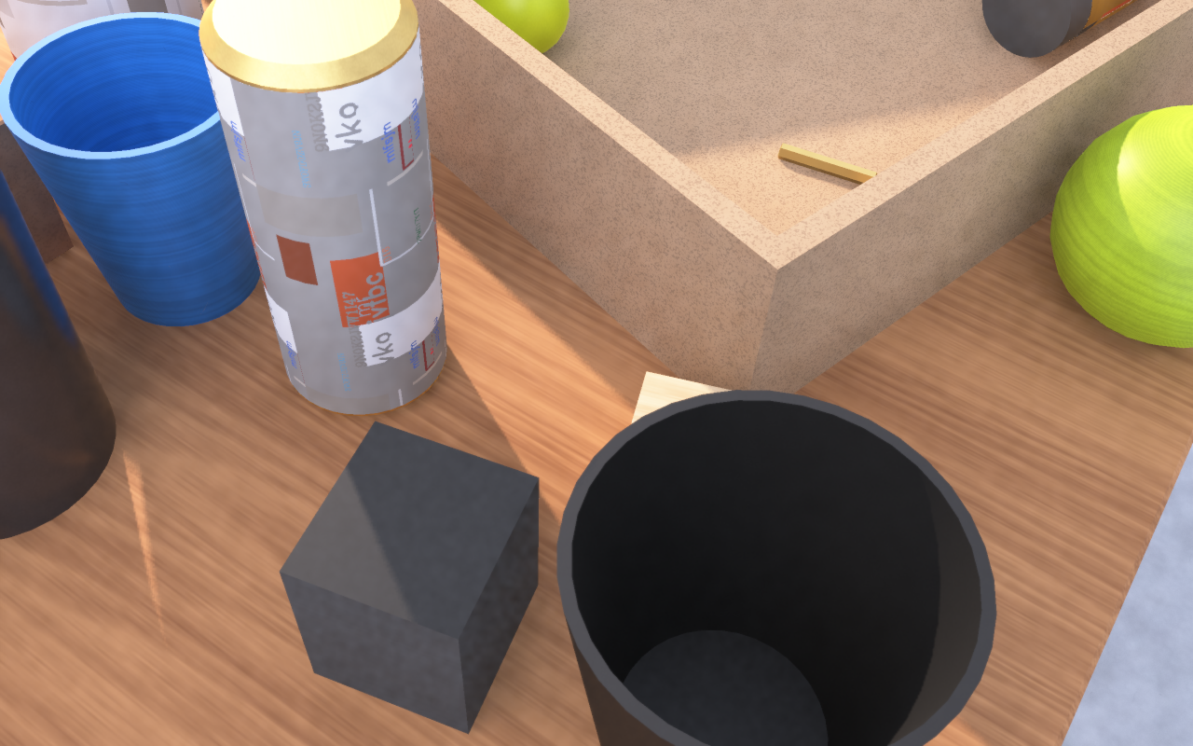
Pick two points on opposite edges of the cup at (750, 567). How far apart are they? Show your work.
True span ~ 8.9 cm
Endpoints: (557, 567), (990, 567)
Span in the image = 990 - 557 = 433 px
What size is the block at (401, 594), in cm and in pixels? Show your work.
True span ~ 7.2 cm
Endpoints: (363, 692), (459, 449)
Span in the image = sqrt((459 - 363)**2 + (692 - 449)**2) = 261 px
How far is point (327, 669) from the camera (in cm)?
30.6
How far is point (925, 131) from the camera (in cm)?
46.8
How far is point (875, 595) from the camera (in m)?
0.277
